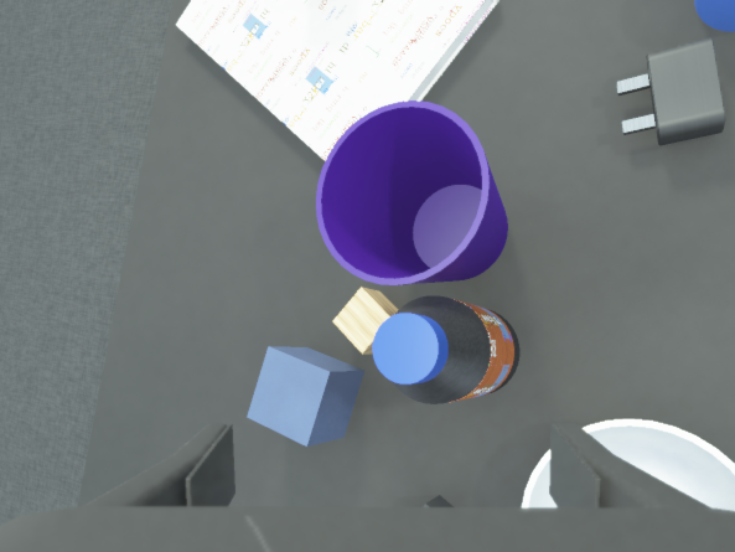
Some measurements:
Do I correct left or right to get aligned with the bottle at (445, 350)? Right
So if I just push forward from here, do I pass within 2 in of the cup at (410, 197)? No
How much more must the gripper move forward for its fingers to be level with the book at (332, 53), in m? Around 0.269 m
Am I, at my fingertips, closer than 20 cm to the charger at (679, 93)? No
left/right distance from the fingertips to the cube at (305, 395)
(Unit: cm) Left by 4.8 cm
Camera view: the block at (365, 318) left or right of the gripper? Left
